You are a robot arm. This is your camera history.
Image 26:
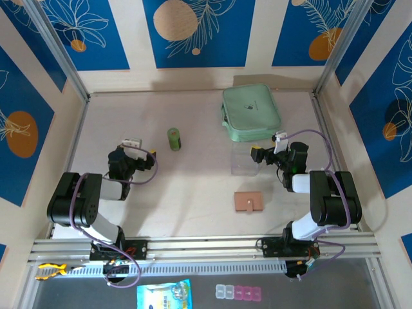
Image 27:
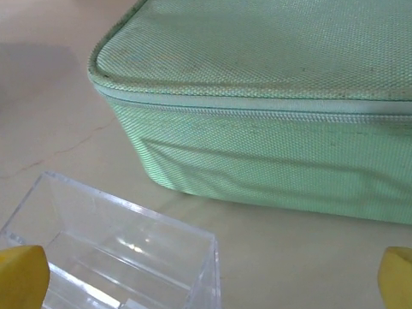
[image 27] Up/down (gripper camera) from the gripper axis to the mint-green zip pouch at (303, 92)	up
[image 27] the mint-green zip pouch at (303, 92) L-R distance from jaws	right by 3.7 cm
